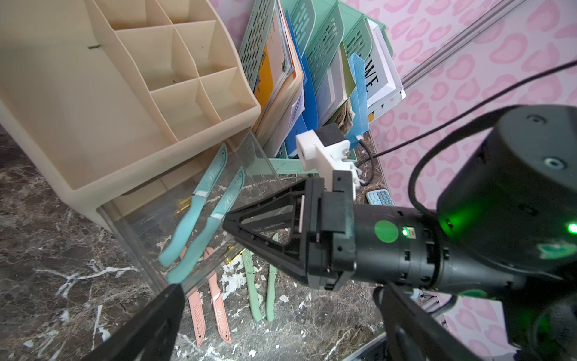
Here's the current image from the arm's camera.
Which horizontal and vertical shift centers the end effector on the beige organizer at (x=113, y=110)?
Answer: 16.6 centimetres to the left, 5.5 centimetres up
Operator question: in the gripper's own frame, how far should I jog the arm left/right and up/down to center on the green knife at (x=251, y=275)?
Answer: 6.5 centimetres to the left, 28.0 centimetres down
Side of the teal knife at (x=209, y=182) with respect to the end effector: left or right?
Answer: left
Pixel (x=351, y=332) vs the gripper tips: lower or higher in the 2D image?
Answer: lower
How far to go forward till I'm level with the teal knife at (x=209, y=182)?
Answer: 18.8 centimetres
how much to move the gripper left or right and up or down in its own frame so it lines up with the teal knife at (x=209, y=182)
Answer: 10.1 centimetres to the left, 4.2 centimetres down
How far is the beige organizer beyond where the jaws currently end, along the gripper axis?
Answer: 14.5 centimetres
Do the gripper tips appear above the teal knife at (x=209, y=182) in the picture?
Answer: no
